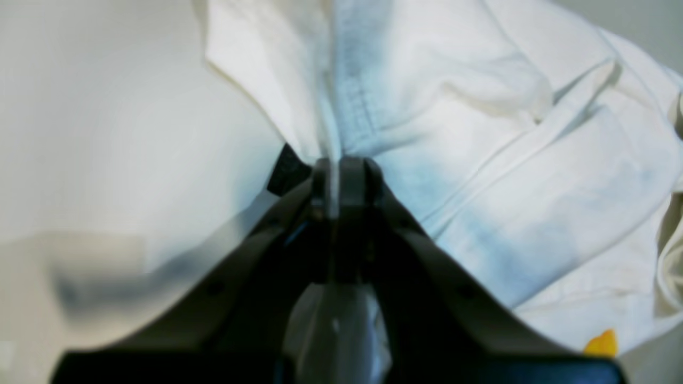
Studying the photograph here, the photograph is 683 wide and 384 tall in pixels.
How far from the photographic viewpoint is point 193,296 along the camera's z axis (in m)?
0.059

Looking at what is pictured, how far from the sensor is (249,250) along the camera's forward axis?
7.2 cm

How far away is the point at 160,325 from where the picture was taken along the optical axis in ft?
0.171
